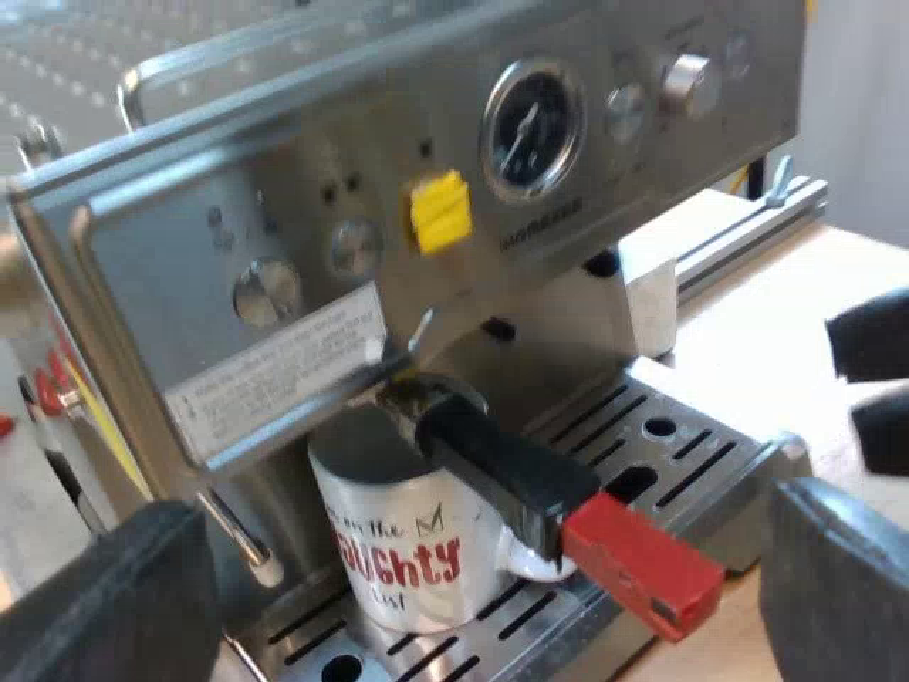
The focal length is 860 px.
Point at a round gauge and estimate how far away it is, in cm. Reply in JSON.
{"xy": [534, 112], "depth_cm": 28.1}
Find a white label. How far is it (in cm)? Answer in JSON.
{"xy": [266, 380], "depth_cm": 24.8}
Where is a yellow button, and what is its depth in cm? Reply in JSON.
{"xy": [441, 202], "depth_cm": 26.5}
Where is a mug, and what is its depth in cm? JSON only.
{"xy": [431, 553], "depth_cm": 37.6}
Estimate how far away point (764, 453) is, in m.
0.469
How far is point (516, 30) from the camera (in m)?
0.264
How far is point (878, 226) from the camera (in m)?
1.426
